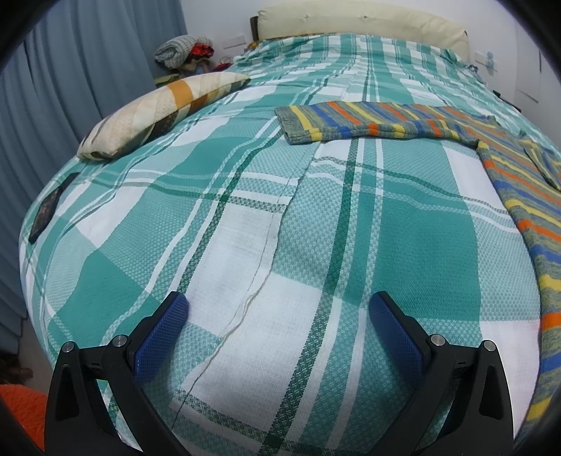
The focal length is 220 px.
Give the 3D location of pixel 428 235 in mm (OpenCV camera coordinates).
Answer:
(85, 2, 100)

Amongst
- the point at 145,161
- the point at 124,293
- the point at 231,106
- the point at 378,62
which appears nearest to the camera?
the point at 124,293

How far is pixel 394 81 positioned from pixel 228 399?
2.265 ft

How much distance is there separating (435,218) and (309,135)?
0.129 metres

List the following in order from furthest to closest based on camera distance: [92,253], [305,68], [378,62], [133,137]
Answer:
[378,62], [305,68], [133,137], [92,253]

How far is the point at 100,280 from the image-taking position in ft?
0.368

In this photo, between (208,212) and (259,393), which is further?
(208,212)

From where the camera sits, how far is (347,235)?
0.108m

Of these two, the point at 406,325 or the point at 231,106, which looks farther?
the point at 231,106

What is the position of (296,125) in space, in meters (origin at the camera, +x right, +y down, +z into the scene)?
(0.021, -0.111, 0.207)

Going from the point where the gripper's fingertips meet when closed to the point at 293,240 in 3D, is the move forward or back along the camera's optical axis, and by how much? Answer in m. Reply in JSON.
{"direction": "back", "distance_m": 0.020}

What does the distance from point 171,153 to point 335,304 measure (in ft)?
0.825

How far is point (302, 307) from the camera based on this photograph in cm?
8.7

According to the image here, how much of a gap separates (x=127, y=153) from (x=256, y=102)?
0.773ft

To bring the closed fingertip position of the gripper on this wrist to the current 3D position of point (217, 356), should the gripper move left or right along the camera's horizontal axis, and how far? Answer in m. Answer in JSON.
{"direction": "left", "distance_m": 0.024}

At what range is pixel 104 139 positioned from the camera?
26.9cm

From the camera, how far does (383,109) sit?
0.239 m

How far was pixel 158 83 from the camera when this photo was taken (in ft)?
4.418

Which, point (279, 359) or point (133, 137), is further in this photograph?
point (133, 137)

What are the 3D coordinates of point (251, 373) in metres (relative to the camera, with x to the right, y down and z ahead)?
(-0.010, 0.054, 0.071)

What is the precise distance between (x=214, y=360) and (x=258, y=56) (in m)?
1.633

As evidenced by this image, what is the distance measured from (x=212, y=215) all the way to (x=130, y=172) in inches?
7.15

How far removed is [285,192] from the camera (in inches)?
5.38

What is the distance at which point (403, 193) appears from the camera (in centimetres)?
12.4

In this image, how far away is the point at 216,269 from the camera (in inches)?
4.21

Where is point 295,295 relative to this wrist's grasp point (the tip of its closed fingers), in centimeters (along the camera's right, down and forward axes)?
(0.8, -0.8, -4.0)

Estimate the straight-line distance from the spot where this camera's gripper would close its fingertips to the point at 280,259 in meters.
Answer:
0.034
